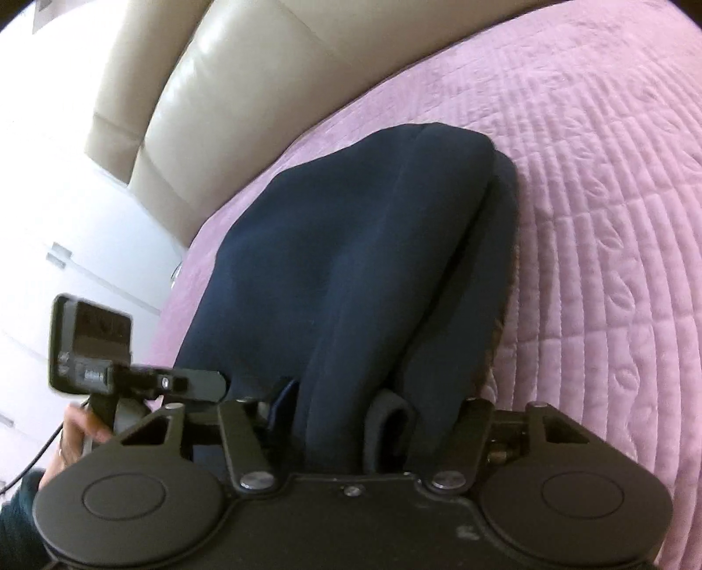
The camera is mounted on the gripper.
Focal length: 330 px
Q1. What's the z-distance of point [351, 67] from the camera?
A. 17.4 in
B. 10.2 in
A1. A. 17.4 in

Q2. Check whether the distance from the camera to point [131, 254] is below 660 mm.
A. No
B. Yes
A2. A. No

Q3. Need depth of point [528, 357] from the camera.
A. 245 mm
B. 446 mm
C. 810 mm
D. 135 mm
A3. D. 135 mm

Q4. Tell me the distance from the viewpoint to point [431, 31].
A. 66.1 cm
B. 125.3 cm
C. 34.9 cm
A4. C. 34.9 cm

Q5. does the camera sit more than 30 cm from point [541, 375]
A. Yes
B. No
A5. B. No

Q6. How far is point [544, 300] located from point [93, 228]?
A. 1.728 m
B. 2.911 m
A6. A. 1.728 m

